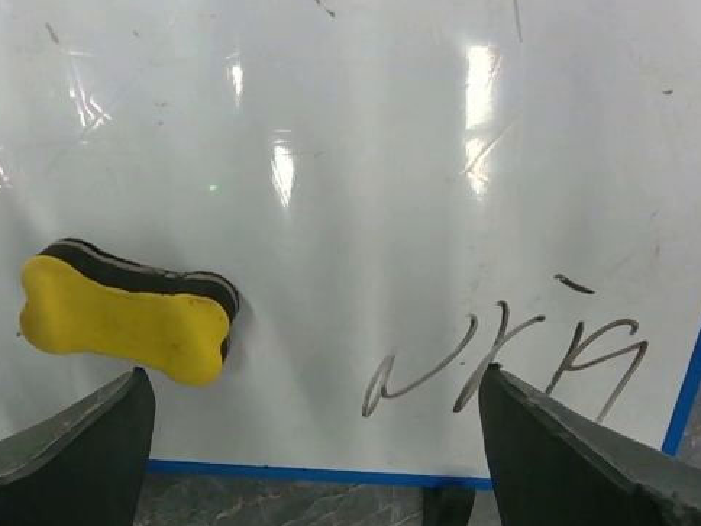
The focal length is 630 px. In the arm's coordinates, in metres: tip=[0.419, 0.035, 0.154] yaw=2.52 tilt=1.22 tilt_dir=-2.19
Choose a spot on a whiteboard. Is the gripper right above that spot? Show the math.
Whiteboard: pixel (426, 144)
Where the gripper would land: (323, 442)
Offset right in the picture ≈ 0.034 m
Offset up in the picture ≈ 0.083 m
Picture right, in the arm's axes = (cos(yaw), sin(yaw)) = (cos(2.52), sin(2.52)) = (-0.813, 0.582)
Picture up, in the arm's axes = (-sin(yaw), cos(yaw)) = (-0.582, -0.813)
Move = offset right × picture right + offset up × picture up = 0.034 × (-0.813, 0.582) + 0.083 × (-0.582, -0.813) = (-0.076, -0.048) m
Target = tip + move = (0.419, 0.035) + (-0.076, -0.048) = (0.343, -0.013) m
Distance to move = √((-0.076)² + (-0.048)²) = 0.090 m
Lined up (within 0.02 m)? 0.090 ≥ 0.02, so no
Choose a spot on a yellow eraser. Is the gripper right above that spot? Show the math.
Yellow eraser: pixel (115, 307)
Where the gripper would land: (323, 442)
Offset right in the picture ≈ -0.068 m
Offset up in the picture ≈ 0.036 m
Picture right, in the arm's axes = (cos(yaw), sin(yaw)) = (cos(2.52), sin(2.52)) = (-0.813, 0.582)
Picture up, in the arm's axes = (-sin(yaw), cos(yaw)) = (-0.582, -0.813)
Move = offset right × picture right + offset up × picture up = -0.068 × (-0.813, 0.582) + 0.036 × (-0.582, -0.813) = (0.034, -0.069) m
Target = tip + move = (0.419, 0.035) + (0.034, -0.069) = (0.453, -0.034) m
Distance to move = √(0.034² + (-0.069)²) = 0.077 m
Lined up (within 0.02 m)? 0.077 ≥ 0.02, so no
